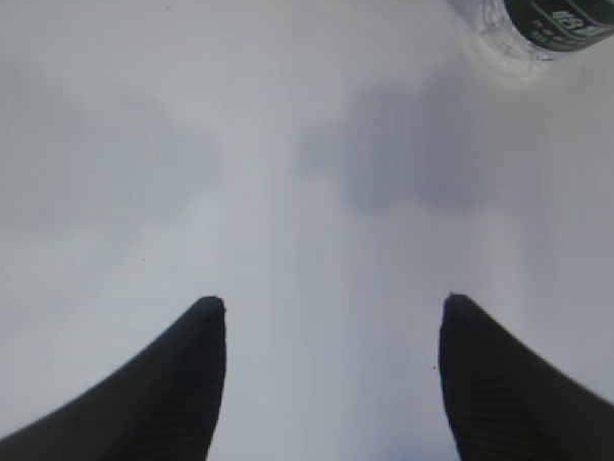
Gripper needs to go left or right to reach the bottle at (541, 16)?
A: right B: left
A: right
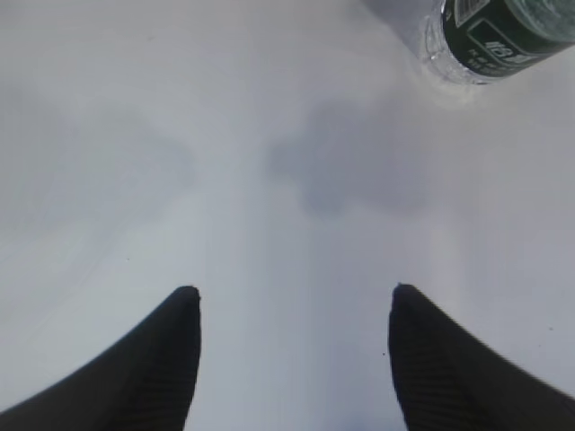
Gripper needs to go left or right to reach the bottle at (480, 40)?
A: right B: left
A: right
